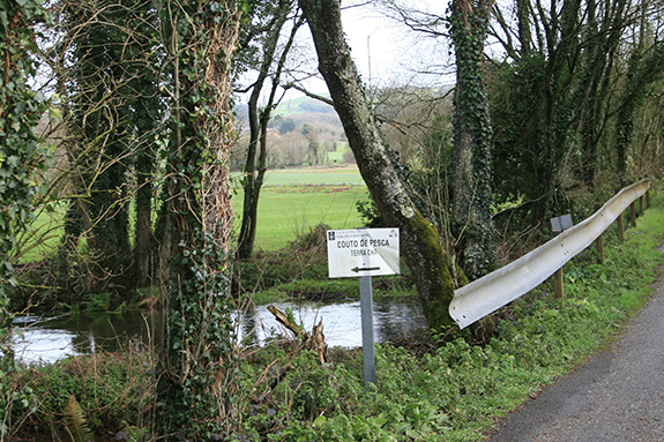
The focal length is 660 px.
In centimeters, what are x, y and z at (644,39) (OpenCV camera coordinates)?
(999, -578, 2100)

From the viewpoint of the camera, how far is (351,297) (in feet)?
57.6

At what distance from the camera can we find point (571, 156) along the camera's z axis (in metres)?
17.6

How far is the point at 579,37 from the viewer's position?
1504 cm

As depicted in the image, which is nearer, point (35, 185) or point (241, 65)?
point (35, 185)

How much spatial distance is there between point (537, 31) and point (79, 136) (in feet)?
42.1

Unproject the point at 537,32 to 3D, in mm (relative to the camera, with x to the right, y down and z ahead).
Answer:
(5250, -4803, 16826)

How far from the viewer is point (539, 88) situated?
16033mm

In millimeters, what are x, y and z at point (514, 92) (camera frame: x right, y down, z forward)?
(4638, -3255, 16715)

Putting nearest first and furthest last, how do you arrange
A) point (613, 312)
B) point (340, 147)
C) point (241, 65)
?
1. point (613, 312)
2. point (241, 65)
3. point (340, 147)

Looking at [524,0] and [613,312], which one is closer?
[613,312]

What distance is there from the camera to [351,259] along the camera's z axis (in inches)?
231

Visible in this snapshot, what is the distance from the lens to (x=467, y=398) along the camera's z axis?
578cm

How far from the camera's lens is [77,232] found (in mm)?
17669

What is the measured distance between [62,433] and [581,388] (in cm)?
630

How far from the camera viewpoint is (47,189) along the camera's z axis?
4.58 m

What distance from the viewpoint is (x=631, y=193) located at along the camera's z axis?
16190 millimetres

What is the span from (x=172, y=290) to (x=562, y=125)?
13278 millimetres

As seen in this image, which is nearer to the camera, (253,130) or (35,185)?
(35,185)

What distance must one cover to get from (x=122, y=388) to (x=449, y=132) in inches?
434

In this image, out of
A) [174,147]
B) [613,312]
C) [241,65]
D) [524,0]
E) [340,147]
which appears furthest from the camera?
[340,147]

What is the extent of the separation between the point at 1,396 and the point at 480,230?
741 centimetres

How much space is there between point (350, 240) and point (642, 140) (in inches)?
988
